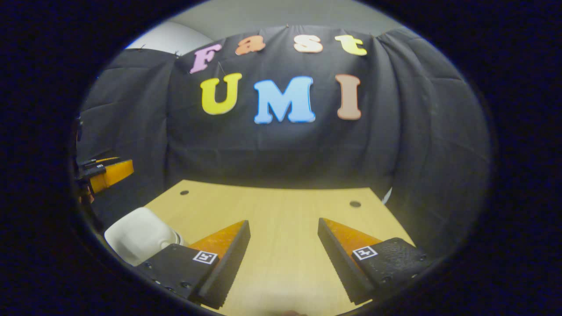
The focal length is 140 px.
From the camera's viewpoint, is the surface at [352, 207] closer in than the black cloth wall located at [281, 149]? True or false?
True

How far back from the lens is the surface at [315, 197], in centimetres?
Estimated at 60.3 cm.

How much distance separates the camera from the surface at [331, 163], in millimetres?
It's about 813 mm away.

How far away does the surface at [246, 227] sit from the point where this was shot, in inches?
Approximately 5.1 in.

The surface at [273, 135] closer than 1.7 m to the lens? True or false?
True

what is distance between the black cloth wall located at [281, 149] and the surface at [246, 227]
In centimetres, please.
It comes to 72.9 cm.

